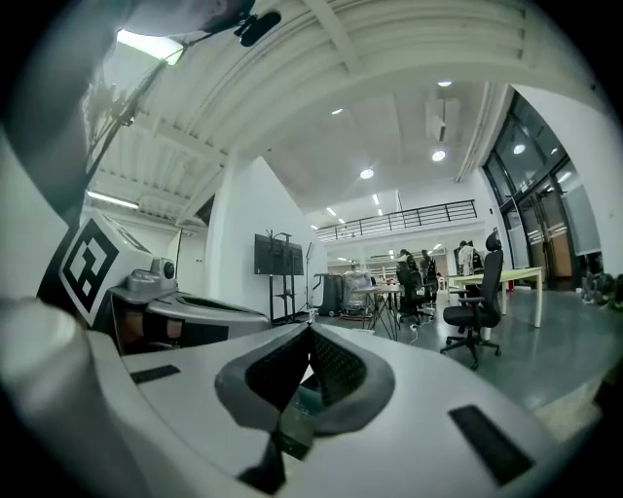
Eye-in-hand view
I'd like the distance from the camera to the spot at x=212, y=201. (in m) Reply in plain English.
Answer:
The depth of the spot at x=212, y=201 is 2.243m.
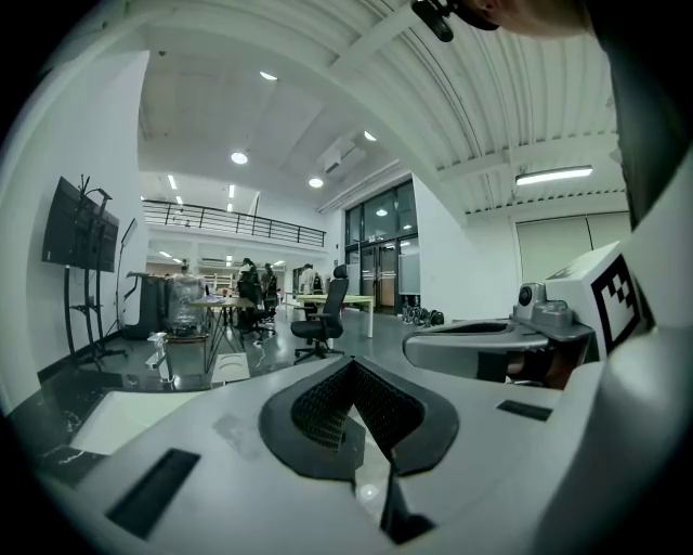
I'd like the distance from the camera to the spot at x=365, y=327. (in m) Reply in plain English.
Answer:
The depth of the spot at x=365, y=327 is 3.520m.
